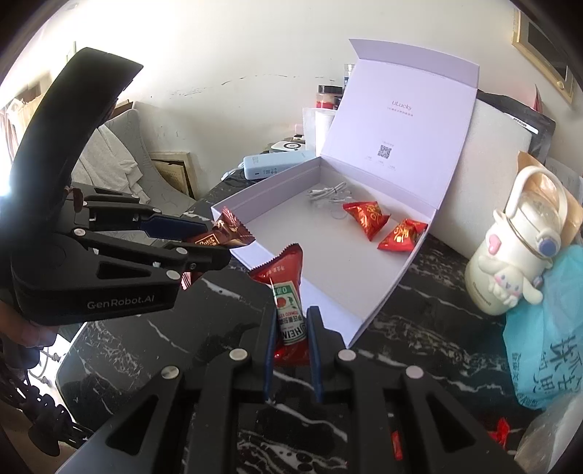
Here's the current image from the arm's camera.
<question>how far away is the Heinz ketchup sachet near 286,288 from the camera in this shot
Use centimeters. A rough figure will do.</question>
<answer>I'd estimate 12 cm.</answer>
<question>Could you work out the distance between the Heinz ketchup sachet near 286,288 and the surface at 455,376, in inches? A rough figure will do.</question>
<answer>Somewhere around 9 in.</answer>
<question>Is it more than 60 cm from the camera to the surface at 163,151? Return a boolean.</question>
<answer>true</answer>
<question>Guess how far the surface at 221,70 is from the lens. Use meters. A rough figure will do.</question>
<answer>The depth is 0.55 m.</answer>
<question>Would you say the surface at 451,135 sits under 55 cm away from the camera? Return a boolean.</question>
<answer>true</answer>
